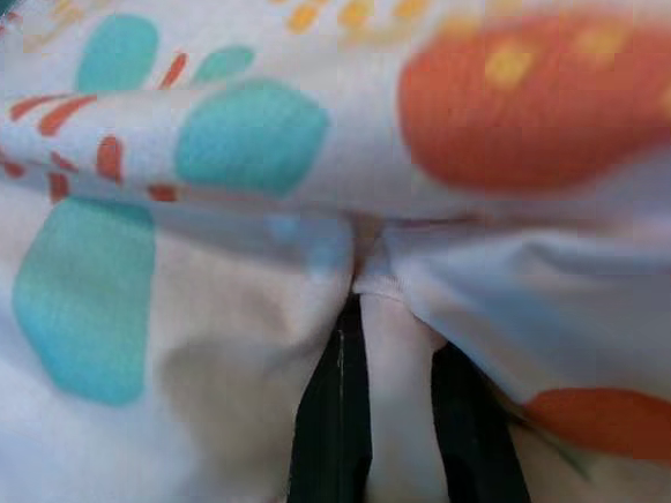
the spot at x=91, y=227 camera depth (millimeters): 83
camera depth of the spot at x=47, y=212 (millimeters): 85
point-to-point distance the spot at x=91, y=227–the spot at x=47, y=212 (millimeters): 10
